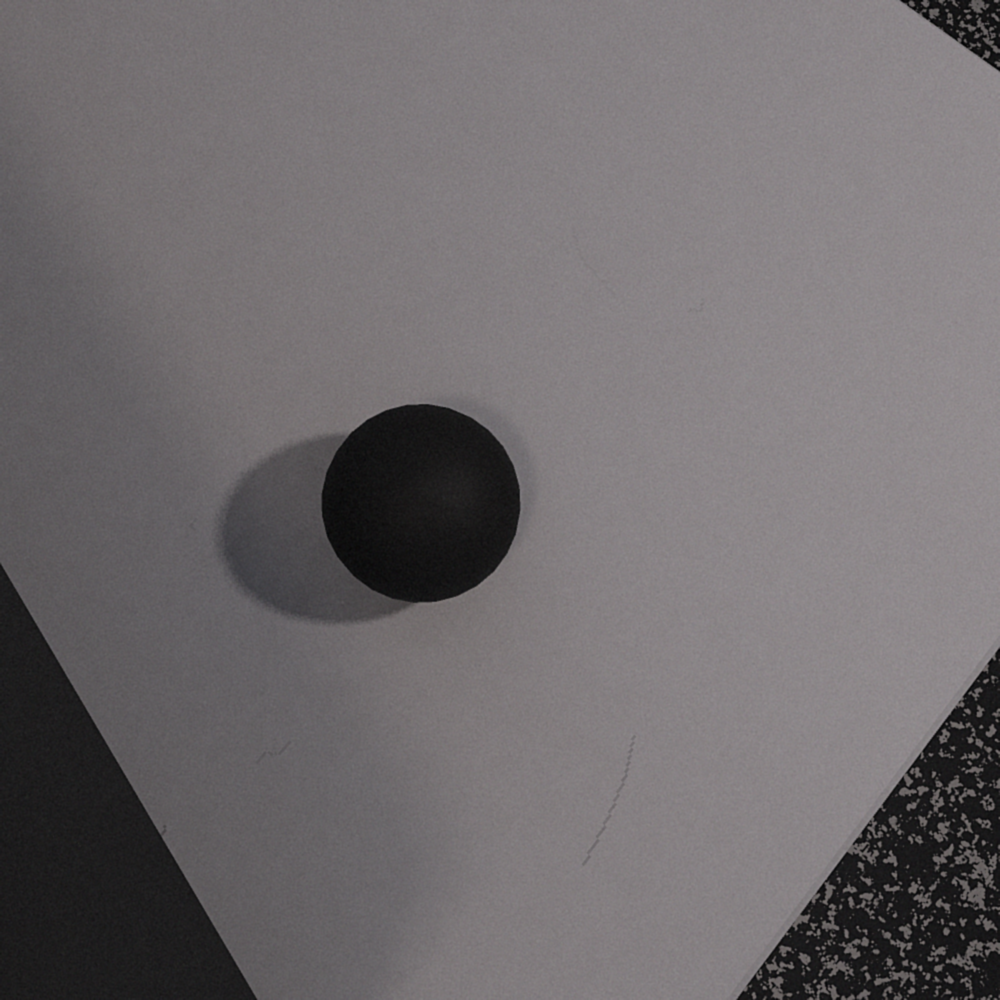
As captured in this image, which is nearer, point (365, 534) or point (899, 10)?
point (365, 534)

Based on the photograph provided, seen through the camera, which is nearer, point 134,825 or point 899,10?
point 134,825

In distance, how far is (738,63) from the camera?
28.9cm

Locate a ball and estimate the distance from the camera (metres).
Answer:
[421, 503], 0.229 metres

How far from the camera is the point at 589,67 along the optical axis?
0.289 metres

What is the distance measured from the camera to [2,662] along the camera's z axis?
0.229 meters

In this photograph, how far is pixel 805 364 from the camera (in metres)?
0.275

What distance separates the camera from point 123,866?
22.3cm

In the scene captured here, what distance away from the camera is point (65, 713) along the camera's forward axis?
24.5 centimetres

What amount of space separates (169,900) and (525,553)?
99 millimetres

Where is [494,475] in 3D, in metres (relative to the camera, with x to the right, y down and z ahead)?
(-0.001, -0.005, 0.237)

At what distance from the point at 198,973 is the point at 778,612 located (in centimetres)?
13.6

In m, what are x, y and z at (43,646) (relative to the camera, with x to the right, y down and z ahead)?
(-0.095, 0.031, 0.259)

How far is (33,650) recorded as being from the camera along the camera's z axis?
25.1 centimetres

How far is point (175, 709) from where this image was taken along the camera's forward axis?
261 millimetres

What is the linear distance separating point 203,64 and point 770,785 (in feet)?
0.678

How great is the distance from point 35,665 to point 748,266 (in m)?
0.175

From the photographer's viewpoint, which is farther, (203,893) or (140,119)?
(140,119)
